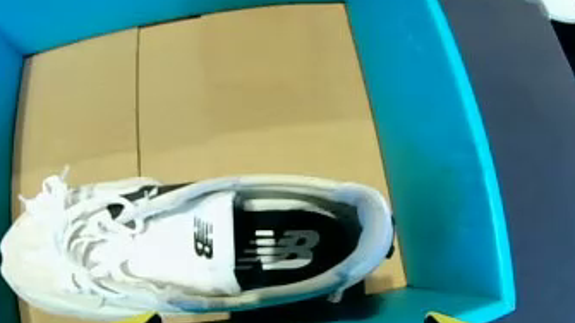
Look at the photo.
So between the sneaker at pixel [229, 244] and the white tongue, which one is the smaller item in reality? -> white tongue
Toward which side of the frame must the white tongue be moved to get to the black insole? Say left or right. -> right
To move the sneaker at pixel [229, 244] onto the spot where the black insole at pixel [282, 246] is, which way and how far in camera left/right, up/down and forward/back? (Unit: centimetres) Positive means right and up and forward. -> +2.4, -1.2, +6.8
